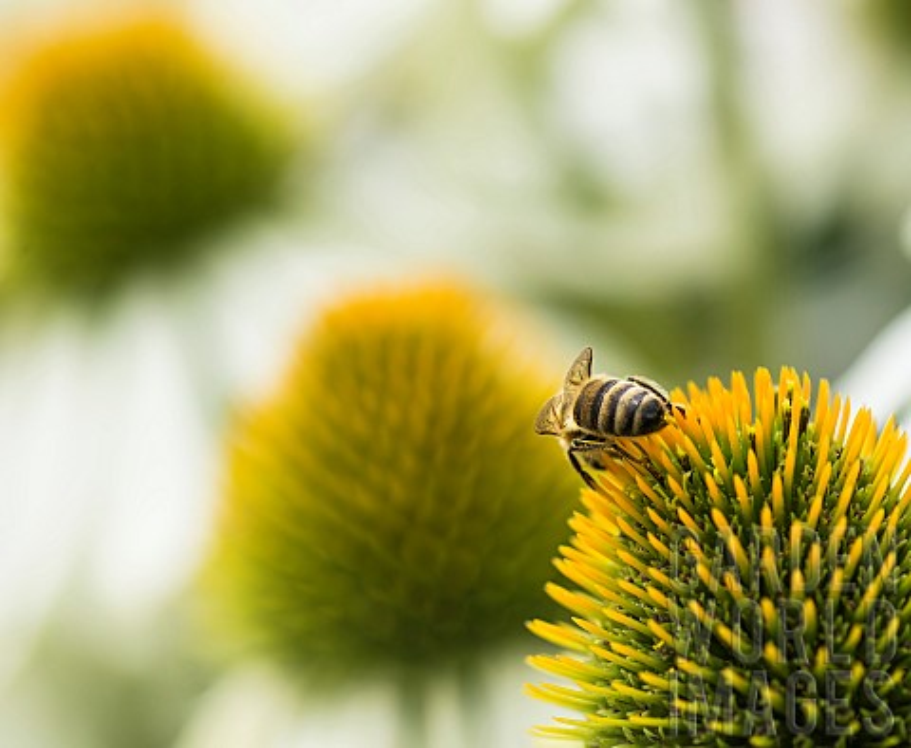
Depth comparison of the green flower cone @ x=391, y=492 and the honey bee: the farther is the green flower cone.
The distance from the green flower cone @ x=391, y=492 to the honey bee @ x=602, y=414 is five centimetres.
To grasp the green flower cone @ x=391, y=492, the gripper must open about three centimetres.
